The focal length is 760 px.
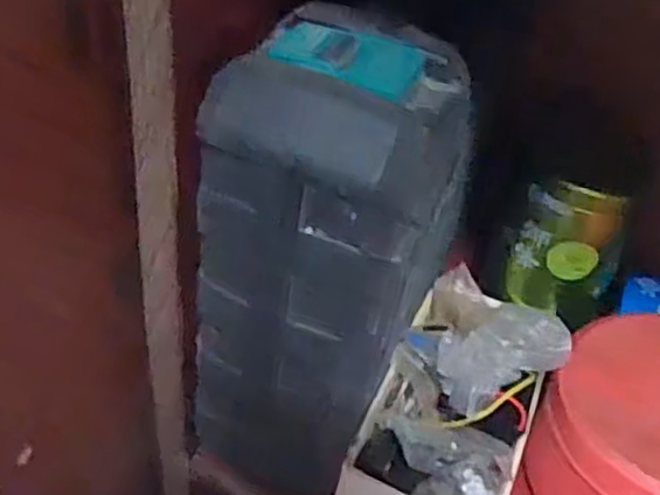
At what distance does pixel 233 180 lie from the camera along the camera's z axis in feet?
0.937

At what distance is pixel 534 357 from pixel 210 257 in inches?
7.49

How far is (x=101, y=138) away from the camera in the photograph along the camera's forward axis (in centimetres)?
30.1

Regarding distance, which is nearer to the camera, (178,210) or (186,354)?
(178,210)

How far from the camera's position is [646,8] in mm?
485

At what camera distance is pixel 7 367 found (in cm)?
30.2

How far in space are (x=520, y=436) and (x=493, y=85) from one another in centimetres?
23.9

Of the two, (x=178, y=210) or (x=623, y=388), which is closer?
(x=178, y=210)

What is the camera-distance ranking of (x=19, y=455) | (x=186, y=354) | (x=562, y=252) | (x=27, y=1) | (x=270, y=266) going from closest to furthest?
(x=27, y=1)
(x=270, y=266)
(x=19, y=455)
(x=186, y=354)
(x=562, y=252)

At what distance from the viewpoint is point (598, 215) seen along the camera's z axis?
447 mm

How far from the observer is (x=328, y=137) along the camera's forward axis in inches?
10.41

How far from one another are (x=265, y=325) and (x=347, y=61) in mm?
115

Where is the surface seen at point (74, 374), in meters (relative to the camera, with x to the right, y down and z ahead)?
(-0.118, 0.058, 0.347)

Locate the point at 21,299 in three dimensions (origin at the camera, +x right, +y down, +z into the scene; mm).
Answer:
(-120, 20, 293)

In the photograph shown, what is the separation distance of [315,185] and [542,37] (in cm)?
30.7

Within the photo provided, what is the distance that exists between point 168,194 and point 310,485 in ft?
0.620

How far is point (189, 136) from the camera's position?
0.954ft

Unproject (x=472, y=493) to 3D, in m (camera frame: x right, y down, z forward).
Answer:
(0.073, 0.128, 0.396)

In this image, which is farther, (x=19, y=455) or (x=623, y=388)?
(x=623, y=388)

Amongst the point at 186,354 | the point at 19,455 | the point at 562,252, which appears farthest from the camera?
the point at 562,252

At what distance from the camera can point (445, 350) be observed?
16.25 inches

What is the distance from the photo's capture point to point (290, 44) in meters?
0.291

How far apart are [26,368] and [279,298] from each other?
0.110 m
